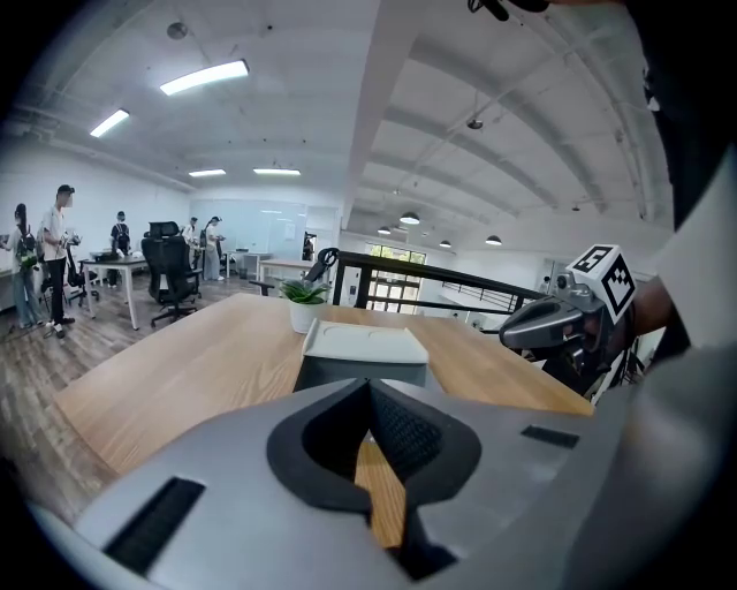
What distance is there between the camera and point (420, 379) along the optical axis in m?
0.335

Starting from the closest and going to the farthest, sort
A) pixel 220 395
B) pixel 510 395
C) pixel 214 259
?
pixel 220 395 → pixel 510 395 → pixel 214 259

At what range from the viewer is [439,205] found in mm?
5076

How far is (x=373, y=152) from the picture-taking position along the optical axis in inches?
142.02

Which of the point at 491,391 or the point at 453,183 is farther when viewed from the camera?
the point at 453,183

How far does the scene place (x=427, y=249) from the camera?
6513mm

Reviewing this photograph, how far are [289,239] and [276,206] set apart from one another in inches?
44.85

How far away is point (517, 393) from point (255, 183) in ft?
22.504

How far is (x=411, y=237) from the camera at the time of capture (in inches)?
249.24

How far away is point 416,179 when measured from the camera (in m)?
4.332

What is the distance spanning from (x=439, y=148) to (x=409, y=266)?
3.976 m

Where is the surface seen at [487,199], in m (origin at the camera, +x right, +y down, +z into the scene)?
(3.596, -2.895, 4.258)

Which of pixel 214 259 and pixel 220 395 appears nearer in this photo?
pixel 220 395

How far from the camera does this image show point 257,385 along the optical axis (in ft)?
0.888

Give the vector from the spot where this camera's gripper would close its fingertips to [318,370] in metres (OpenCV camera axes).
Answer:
(-0.103, 0.089, 0.201)

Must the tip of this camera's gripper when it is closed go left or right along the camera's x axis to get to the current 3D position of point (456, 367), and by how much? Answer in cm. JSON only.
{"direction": "right", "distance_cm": 24.4}

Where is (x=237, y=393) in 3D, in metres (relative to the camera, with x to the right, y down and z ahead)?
(-0.227, 0.170, 0.237)

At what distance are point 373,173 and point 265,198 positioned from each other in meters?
3.524

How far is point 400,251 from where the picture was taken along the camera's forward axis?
6463mm

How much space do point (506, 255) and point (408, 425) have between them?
710.6 cm

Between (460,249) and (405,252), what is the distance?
224.5 cm

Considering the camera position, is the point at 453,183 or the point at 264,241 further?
the point at 264,241

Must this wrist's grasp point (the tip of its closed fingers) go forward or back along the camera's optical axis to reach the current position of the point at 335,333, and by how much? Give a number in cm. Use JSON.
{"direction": "forward", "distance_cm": 27.3}

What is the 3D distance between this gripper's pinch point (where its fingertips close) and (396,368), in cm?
23.8

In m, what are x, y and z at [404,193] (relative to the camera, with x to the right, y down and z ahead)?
(1.155, -3.263, 4.992)

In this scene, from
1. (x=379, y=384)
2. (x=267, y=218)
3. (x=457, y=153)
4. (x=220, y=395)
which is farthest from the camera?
(x=267, y=218)

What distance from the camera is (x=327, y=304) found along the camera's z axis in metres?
0.822
